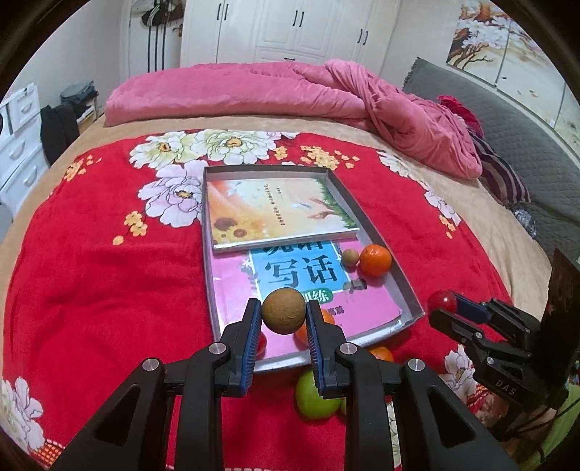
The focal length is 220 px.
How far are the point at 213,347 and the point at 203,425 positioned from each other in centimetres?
3.7

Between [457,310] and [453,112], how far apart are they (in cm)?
174.7

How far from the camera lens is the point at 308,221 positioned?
0.31 m

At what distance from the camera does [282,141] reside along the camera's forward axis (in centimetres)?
46.6

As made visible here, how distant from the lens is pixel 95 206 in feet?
0.83

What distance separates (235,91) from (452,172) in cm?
81.7

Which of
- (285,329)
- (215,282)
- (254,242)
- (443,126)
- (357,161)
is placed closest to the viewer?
(285,329)

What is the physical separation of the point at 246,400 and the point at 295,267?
16.0 centimetres

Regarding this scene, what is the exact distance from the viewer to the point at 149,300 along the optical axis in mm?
207

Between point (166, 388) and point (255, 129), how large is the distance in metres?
0.60

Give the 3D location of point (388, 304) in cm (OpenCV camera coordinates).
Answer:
(12.9, 7.2, 25.6)

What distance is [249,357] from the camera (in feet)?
0.27

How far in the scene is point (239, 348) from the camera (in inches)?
3.19

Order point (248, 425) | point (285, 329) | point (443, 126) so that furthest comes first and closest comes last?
point (443, 126)
point (248, 425)
point (285, 329)

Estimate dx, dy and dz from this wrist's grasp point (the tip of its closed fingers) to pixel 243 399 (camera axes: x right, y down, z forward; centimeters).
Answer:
(-3.7, 10.1, 3.5)

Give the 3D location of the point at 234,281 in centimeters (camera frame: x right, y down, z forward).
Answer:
(-5.7, 3.7, 24.1)

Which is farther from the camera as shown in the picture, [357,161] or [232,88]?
[232,88]

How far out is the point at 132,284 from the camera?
0.21 meters

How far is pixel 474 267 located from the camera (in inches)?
12.95

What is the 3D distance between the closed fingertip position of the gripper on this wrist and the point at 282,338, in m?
0.10

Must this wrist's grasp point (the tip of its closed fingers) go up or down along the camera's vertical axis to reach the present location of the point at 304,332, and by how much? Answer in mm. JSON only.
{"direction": "down", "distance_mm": 42}

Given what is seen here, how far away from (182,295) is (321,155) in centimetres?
39.3

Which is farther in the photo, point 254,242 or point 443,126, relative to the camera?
point 443,126

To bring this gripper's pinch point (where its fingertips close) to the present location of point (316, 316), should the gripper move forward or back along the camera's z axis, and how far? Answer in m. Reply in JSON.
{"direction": "back", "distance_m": 0.027}

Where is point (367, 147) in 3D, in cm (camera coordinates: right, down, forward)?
(22.7, -28.2, 55.0)

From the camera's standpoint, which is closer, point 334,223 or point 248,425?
point 248,425

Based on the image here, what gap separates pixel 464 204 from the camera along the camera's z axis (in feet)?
1.68
